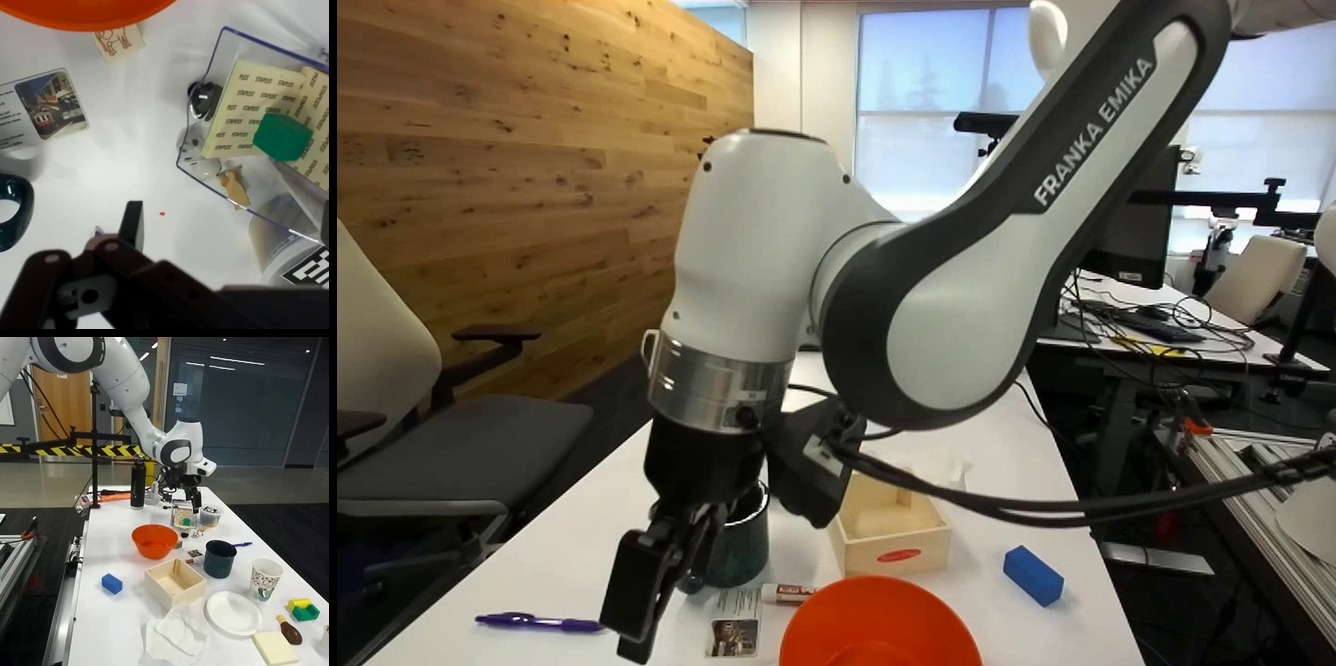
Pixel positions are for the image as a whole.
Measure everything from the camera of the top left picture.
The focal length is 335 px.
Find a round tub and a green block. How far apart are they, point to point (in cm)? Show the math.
Round tub: pixel (312, 270), depth ≈ 32.5 cm
Green block: pixel (282, 138), depth ≈ 27.0 cm
Difference across the image ≈ 13.2 cm
Depth difference = 32.5 - 27.0 = 5.5 cm
Total distance = √(difference across the image² + depth difference²) = √(13.2² + 5.5²) = 14.3 cm
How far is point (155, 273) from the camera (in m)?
0.094
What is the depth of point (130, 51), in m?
0.233
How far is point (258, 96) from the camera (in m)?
0.263
